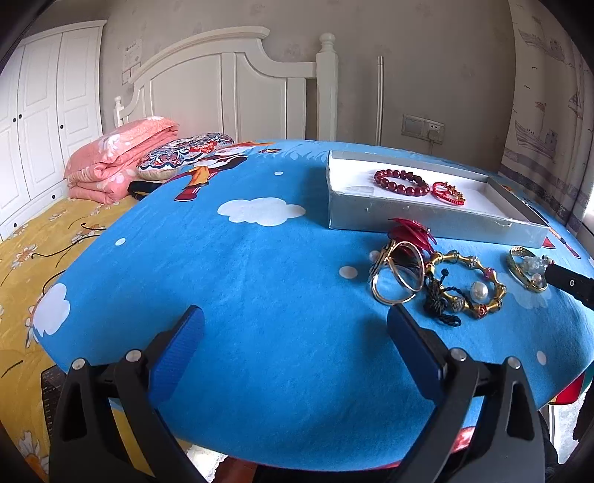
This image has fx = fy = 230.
Tell me the distance from the camera to pixel 442,355.
[a] 6.3 cm
[b] 2.6 cm
[c] 4.0 cm
[d] 9.9 cm
a
Find the distance between pixel 476,355 and the camera.
[a] 2.4 cm
[b] 8.7 cm
[c] 4.6 cm
b
Is pixel 182,176 less than 50 cm away from where the picture was taken?
[a] No
[b] Yes
b
From where the camera sits, does pixel 406,343 lie nearer than pixel 283,204?
[a] No
[b] Yes
b
camera to pixel 330,237 distance pls
[a] 18.4 cm
[b] 8.6 cm
[c] 4.0 cm
[d] 39.5 cm
a
Depth of pixel 228,374 from the viewer?
[a] 9.2 cm
[b] 4.3 cm
a
Judging from the image, how far is pixel 182,176 from pixel 228,374?
[a] 105.1 cm
[b] 33.4 cm
[c] 59.2 cm
b
